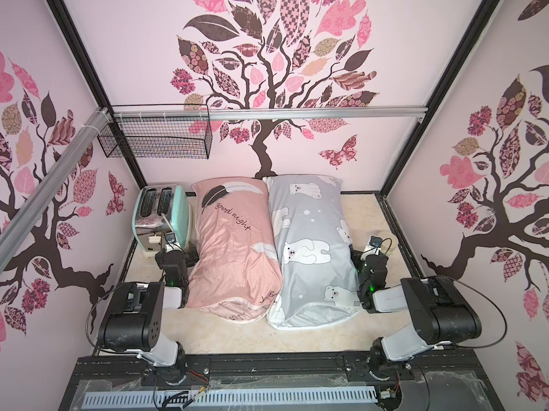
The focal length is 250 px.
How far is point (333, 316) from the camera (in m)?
0.86
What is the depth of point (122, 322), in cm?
45.7
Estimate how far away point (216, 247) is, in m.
0.88
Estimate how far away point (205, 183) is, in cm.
119.3
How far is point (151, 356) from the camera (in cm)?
54.0
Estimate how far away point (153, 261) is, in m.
0.99
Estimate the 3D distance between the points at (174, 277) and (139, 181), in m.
0.63
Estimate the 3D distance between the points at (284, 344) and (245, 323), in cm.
14.3
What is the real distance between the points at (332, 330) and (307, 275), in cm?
20.0
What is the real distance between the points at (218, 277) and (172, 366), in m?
0.28
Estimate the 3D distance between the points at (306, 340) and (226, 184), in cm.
67.5
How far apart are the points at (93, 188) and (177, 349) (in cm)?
61.2
